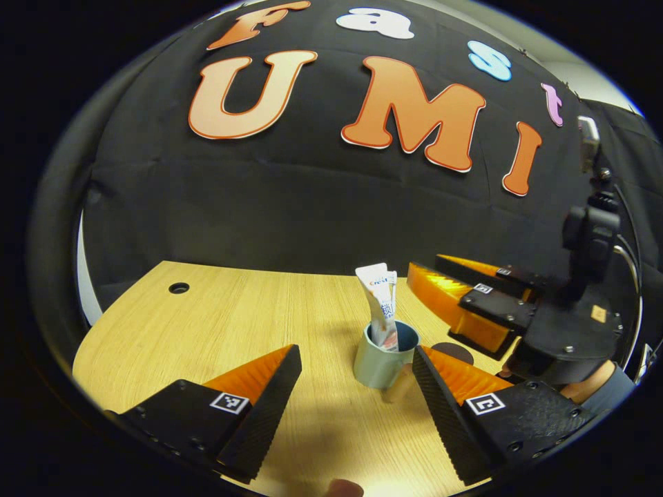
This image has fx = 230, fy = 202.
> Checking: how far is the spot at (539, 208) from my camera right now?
approximately 48.4 cm
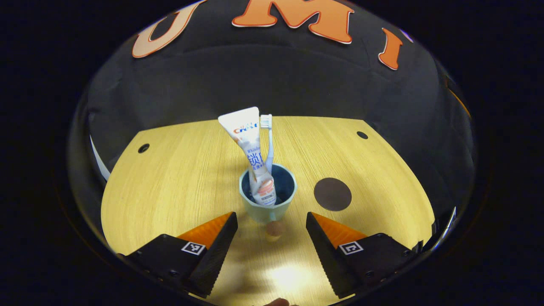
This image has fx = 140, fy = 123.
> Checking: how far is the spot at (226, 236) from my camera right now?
approximately 9.9 cm
